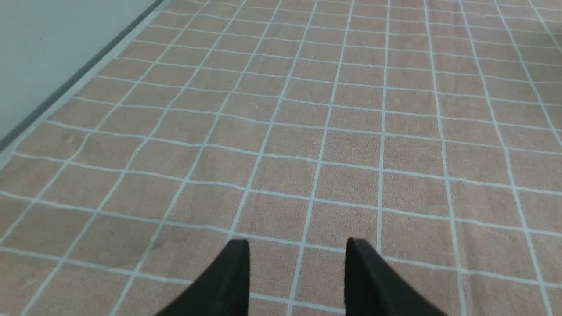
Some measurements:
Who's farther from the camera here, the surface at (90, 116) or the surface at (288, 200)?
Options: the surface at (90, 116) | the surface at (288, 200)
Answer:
the surface at (90, 116)
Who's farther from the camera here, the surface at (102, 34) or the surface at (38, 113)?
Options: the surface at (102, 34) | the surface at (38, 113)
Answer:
the surface at (102, 34)
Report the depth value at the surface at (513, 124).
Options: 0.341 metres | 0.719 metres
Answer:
0.341 metres
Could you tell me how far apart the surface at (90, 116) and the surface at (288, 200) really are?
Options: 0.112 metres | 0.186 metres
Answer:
0.186 metres
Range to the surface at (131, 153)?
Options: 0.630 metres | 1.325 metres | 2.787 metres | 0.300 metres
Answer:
0.300 metres
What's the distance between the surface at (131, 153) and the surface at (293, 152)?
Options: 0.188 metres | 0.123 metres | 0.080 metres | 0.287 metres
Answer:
0.123 metres
